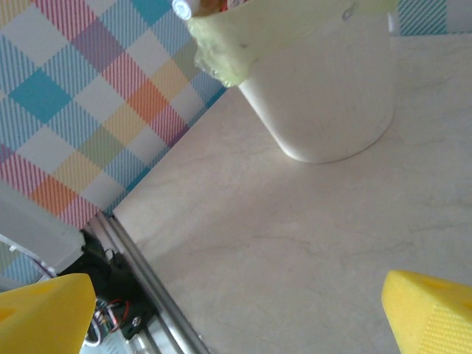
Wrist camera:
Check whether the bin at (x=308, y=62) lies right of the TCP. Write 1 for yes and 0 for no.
1
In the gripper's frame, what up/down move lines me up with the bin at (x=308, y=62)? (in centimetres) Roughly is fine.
4 centimetres up
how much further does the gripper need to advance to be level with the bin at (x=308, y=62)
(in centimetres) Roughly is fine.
31 centimetres
